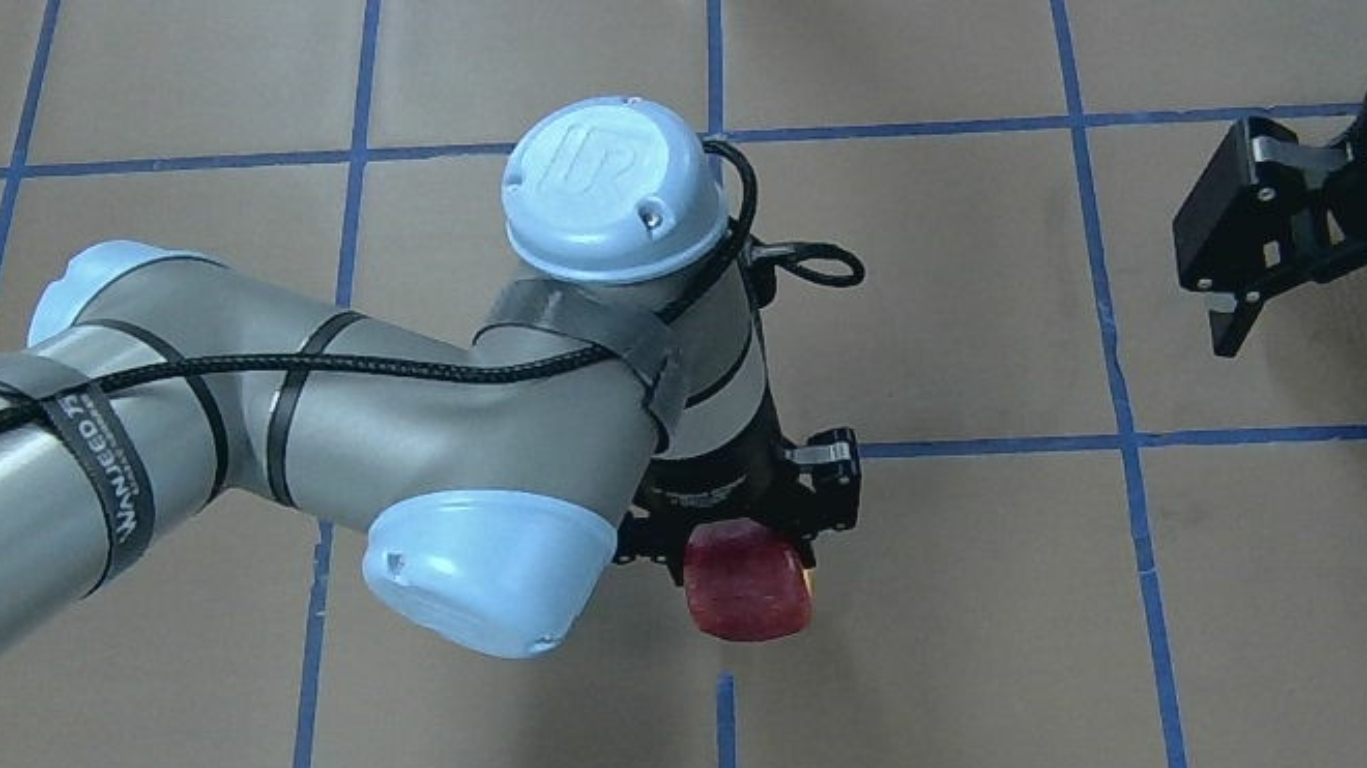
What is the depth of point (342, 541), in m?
0.873
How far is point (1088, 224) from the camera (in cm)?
93.8
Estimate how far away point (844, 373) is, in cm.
90.1
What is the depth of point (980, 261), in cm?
93.4
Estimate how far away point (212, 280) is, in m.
0.515
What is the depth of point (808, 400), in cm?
89.8
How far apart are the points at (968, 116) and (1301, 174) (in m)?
0.540
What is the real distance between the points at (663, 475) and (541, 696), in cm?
24.8
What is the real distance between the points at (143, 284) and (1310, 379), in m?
0.679
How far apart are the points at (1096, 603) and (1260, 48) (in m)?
0.427
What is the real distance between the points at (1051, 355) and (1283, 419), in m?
0.142
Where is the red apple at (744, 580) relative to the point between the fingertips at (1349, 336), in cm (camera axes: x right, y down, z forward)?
-21.7, 10.6, 21.4
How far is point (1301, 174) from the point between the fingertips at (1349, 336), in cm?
10.7
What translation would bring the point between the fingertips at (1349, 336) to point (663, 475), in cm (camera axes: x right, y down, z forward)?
-25.7, 5.1, 8.8
